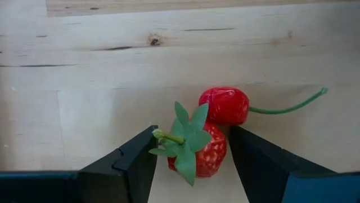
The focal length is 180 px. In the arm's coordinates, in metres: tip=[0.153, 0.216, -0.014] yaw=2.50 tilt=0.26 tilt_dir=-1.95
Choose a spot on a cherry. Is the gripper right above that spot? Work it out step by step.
Cherry: pixel (225, 105)
Spot straight below the gripper: (198, 135)
Offset right in the picture ≈ 0.014 m
Offset up in the picture ≈ 0.020 m
Picture right, in the arm's axes = (cos(yaw), sin(yaw)) = (cos(2.50), sin(2.50)) = (-0.801, 0.598)
Picture up, in the arm's axes = (-sin(yaw), cos(yaw)) = (-0.598, -0.801)
Move = offset right × picture right + offset up × picture up = 0.014 × (-0.801, 0.598) + 0.020 × (-0.598, -0.801) = (-0.023, -0.008) m
Target = tip + move = (0.153, 0.216) + (-0.023, -0.008) = (0.130, 0.208) m
Distance to move = √((-0.023)² + (-0.008)²) = 0.024 m
Lined up (within 0.02 m)? 0.024 ≥ 0.02, so no
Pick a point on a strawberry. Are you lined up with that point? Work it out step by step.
Strawberry: pixel (198, 153)
Spot straight below the gripper: (198, 135)
Offset right in the picture ≈ 0.000 m
Offset up in the picture ≈ -0.003 m
Picture right, in the arm's axes = (cos(yaw), sin(yaw)) = (cos(2.50), sin(2.50)) = (-0.801, 0.598)
Picture up, in the arm's axes = (-sin(yaw), cos(yaw)) = (-0.598, -0.801)
Move = offset right × picture right + offset up × picture up = 0.000 × (-0.801, 0.598) + (-0.003) × (-0.598, -0.801) = (0.002, 0.002) m
Target = tip + move = (0.153, 0.216) + (0.002, 0.002) = (0.155, 0.218) m
Distance to move = √(0.002² + 0.002²) = 0.003 m
Lined up (within 0.02 m)? 0.003 < 0.02, so yes
